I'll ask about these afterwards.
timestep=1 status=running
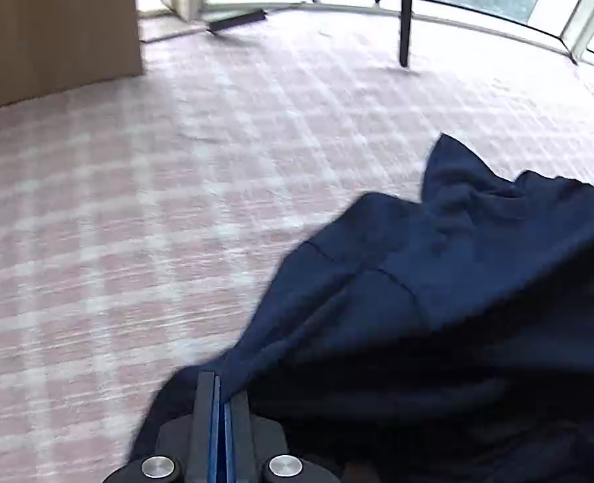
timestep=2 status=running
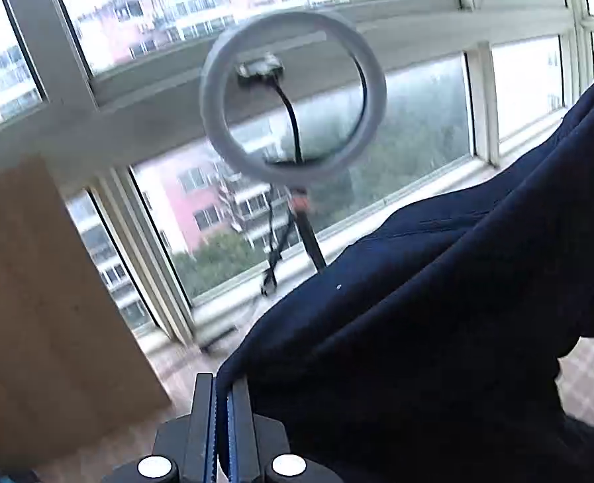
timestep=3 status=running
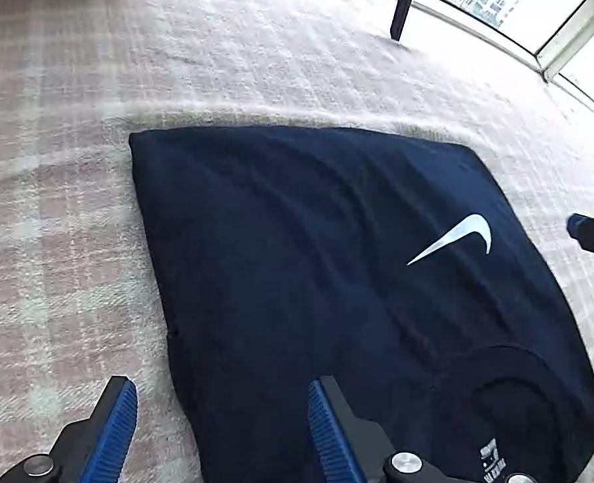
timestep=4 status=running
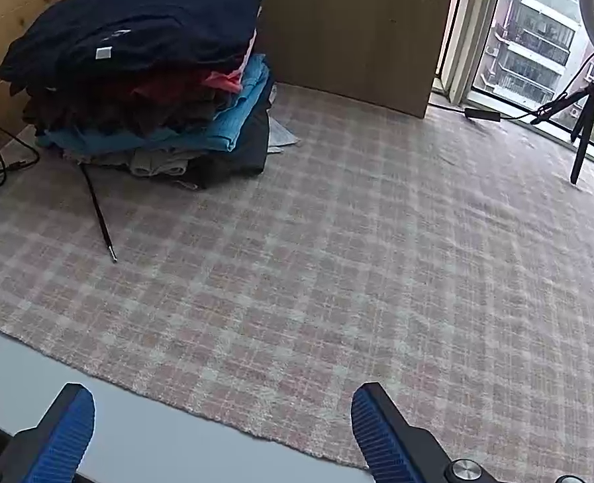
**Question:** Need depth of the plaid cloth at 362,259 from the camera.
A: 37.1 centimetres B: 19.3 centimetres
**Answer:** A

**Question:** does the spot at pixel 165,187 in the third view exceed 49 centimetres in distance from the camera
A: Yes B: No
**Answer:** B

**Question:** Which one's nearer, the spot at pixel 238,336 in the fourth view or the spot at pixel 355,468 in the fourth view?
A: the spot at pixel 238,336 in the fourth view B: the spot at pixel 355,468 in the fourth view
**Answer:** B

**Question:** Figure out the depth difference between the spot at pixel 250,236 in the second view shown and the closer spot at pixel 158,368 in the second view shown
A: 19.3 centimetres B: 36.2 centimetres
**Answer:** A

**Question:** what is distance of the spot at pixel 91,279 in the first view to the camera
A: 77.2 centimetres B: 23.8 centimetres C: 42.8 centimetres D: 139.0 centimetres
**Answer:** B

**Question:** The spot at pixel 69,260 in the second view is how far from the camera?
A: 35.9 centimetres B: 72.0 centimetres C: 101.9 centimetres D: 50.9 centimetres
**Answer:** D

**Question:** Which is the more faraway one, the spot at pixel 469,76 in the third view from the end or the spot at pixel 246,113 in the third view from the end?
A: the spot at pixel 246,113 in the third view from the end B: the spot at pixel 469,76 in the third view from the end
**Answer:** B

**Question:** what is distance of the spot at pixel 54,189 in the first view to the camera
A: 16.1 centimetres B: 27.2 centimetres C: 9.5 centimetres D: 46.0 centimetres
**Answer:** B

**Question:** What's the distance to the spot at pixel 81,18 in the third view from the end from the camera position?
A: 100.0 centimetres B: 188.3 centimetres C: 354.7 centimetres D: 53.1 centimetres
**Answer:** D

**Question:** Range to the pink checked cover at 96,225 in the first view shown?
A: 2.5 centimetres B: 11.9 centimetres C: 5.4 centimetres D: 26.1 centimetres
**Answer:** D

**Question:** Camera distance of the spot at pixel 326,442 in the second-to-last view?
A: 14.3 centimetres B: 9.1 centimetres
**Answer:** B

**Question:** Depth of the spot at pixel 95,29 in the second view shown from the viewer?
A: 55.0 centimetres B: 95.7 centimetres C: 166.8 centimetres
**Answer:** A

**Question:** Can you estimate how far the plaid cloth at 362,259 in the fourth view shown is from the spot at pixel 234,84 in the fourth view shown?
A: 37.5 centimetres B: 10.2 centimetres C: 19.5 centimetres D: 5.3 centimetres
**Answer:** C

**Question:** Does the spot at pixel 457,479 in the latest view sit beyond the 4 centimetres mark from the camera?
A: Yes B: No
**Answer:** A

